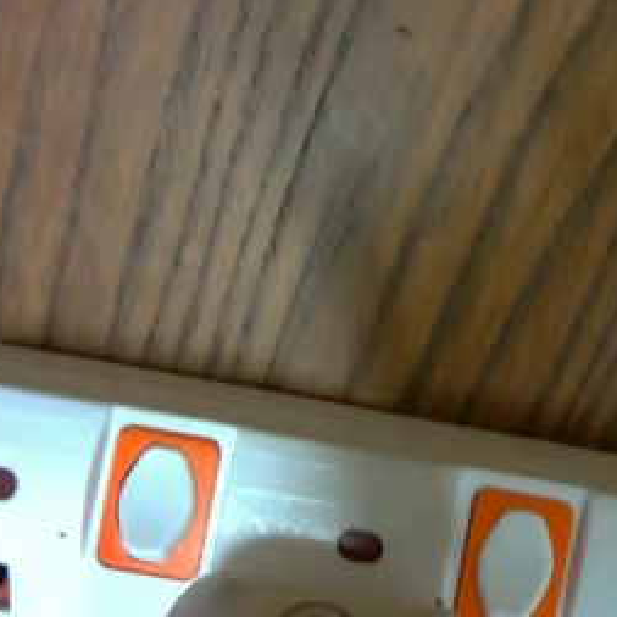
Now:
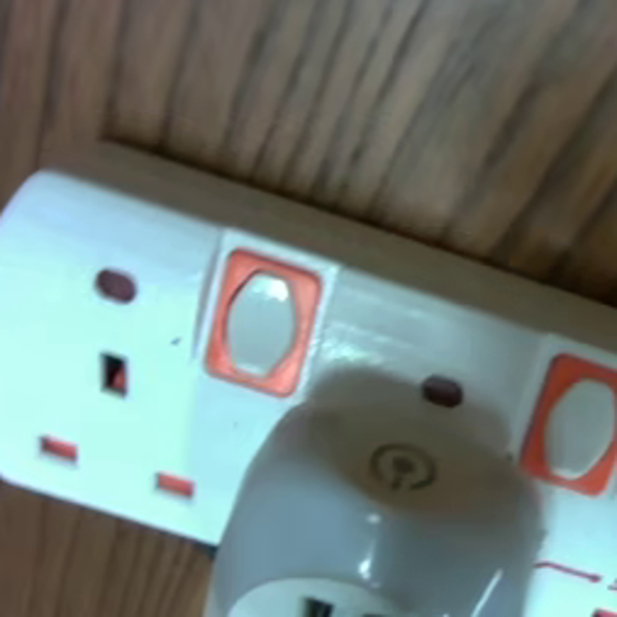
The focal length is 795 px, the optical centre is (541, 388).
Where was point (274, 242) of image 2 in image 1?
[166, 413]
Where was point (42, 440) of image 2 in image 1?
out of view
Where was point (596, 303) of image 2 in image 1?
[512, 437]
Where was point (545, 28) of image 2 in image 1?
[418, 177]
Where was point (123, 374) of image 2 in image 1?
[6, 583]
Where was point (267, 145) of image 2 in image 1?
[156, 327]
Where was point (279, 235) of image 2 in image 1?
[171, 406]
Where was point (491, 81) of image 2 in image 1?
[374, 234]
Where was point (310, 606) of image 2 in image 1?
out of view
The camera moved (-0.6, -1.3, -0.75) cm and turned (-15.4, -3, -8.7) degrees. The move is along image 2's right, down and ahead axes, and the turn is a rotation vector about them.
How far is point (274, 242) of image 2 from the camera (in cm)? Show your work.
In image 1: (166, 413)
Lens distortion: small
Corrected for the turn = (166, 413) rotated by (15.4, 3, 8.7) degrees = (220, 143)
Parallax in y = 143 - 242 = -99 px
Pixels from centre = 143 - 388 = -245 px
Depth = (focal length * move down - pixels from centre * move ahead) / parallax = (795 * (-1.3) - (-245) * (-0.75)) / (-99) = (-1033.5 - 183.75) / (-99) = -1217.25 / (-99) = 12.3 cm
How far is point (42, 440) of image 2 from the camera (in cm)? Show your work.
In image 1: out of view, so can't triangulate
Depth ~ 14.5 cm
